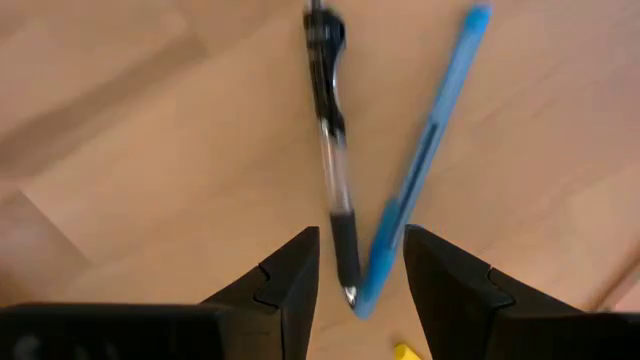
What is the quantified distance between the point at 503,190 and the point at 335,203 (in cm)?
8.0

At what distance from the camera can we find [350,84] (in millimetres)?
133

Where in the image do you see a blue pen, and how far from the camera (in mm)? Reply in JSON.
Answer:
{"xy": [425, 150], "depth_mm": 143}

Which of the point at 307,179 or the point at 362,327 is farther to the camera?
the point at 362,327

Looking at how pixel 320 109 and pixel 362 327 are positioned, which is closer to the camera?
pixel 320 109

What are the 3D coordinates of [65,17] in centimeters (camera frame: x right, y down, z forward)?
(-9.5, -6.2, 11.8)

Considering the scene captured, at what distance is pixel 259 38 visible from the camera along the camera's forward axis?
0.410 feet

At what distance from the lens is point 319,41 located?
0.124 meters

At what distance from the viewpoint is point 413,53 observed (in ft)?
0.428

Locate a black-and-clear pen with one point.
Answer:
(332, 140)

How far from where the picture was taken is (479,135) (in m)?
0.143

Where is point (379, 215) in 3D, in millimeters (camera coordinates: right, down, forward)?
(27, 15, 152)

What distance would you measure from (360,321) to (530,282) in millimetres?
93

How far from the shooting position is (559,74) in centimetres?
13.7

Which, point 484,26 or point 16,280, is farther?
point 16,280

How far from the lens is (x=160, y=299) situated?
0.521 ft

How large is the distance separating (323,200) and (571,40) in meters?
0.124

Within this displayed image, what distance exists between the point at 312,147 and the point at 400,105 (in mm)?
41

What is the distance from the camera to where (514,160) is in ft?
0.486
